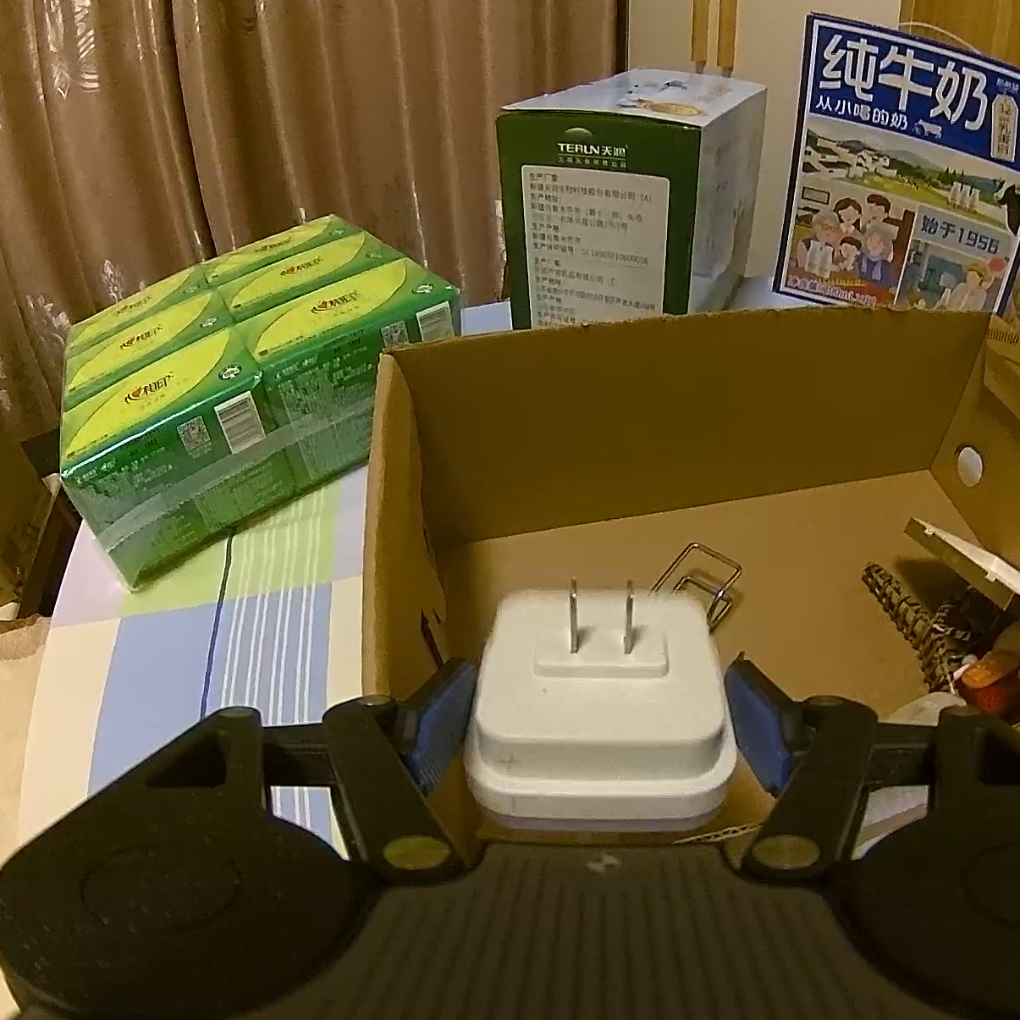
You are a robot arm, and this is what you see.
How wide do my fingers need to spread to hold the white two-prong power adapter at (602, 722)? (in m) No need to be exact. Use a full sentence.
The estimated width of the white two-prong power adapter at (602, 722) is 0.05 m.

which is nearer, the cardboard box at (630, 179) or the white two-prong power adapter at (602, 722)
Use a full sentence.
The nearer to the camera, of the cardboard box at (630, 179) and the white two-prong power adapter at (602, 722), is the white two-prong power adapter.

